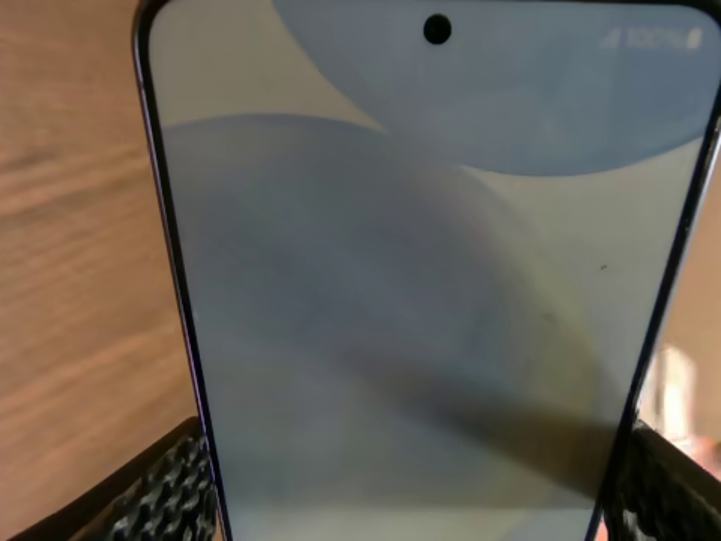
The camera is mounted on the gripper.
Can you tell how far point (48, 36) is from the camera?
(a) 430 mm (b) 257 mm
(b) 257 mm
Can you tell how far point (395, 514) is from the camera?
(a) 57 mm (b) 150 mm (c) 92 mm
(c) 92 mm
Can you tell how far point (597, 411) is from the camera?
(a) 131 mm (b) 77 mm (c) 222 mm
(b) 77 mm
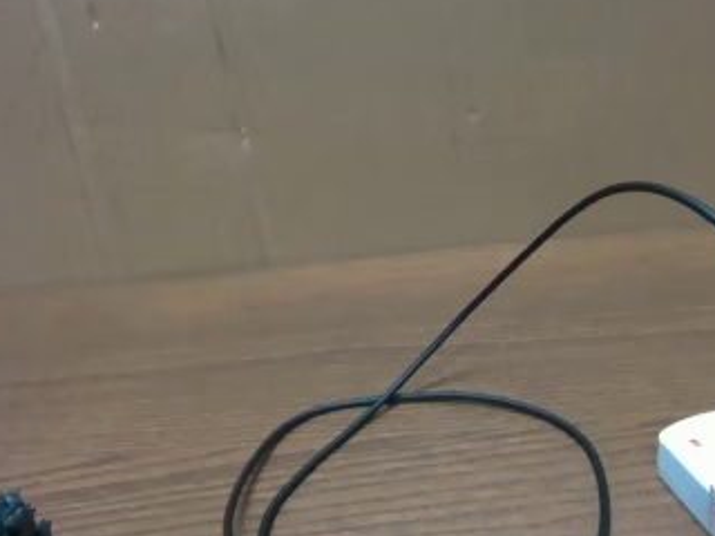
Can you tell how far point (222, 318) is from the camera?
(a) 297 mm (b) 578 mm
(b) 578 mm
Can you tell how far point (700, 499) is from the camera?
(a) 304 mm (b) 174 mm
(a) 304 mm
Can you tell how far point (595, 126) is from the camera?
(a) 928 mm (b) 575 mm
(b) 575 mm
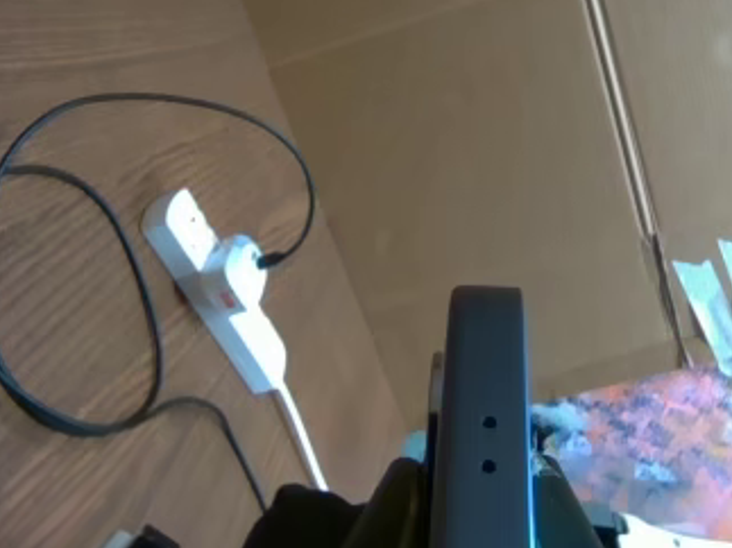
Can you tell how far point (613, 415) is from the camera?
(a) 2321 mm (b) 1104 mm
(b) 1104 mm
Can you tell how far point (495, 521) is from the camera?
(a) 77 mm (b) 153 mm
(a) 77 mm
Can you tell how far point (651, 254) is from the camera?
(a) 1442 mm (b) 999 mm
(b) 999 mm
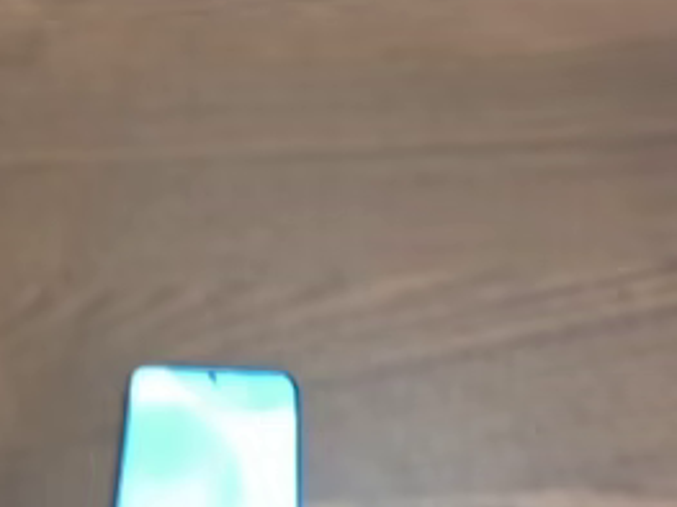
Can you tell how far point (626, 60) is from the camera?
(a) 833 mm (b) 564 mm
(b) 564 mm
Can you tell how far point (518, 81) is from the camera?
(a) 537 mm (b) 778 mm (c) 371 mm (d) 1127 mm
(a) 537 mm
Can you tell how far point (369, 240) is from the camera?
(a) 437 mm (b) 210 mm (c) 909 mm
(a) 437 mm
